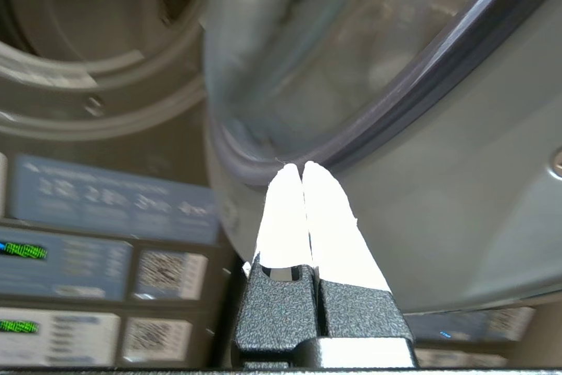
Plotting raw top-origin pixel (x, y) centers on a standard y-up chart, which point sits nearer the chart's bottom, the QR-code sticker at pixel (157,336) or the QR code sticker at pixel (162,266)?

the QR code sticker

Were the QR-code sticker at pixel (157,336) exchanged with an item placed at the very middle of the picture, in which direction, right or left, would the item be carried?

left

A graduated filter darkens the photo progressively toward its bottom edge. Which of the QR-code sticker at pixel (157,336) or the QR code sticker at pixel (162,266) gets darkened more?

the QR-code sticker

